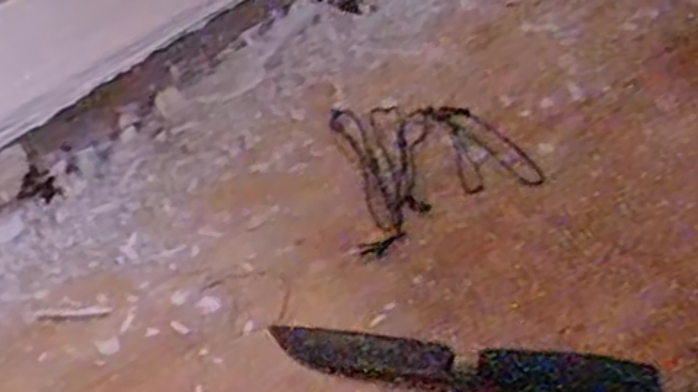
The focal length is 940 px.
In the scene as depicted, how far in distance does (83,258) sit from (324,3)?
338 mm

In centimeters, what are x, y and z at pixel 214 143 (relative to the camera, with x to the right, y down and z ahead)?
(-9.7, -3.8, 68.7)

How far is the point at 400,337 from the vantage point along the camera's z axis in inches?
21.56

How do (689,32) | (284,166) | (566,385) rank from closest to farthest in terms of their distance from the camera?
(566,385) → (284,166) → (689,32)

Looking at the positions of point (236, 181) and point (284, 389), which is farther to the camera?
point (236, 181)

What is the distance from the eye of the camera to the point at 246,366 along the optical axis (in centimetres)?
53.6

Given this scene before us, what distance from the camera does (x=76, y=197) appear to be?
0.630m

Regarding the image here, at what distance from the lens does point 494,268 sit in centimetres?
62.0

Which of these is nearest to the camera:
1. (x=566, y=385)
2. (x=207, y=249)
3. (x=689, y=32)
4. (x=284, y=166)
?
(x=566, y=385)

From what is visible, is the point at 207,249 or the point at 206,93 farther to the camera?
the point at 206,93

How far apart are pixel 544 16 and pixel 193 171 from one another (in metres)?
0.362

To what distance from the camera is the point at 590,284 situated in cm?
62.0

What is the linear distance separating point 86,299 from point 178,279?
57 millimetres

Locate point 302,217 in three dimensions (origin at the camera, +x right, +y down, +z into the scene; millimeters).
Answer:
(-31, 15, 632)

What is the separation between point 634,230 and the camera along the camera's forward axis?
0.660m

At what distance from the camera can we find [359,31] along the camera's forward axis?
31.84 inches

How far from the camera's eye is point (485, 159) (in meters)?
0.668

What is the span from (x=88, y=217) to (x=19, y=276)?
64mm

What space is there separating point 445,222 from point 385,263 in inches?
2.19

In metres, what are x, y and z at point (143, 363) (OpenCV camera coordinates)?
(-0.117, 0.095, 0.529)

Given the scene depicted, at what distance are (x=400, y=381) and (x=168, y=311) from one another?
0.146 metres

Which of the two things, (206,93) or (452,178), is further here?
(206,93)

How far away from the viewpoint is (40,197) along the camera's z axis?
62.9cm
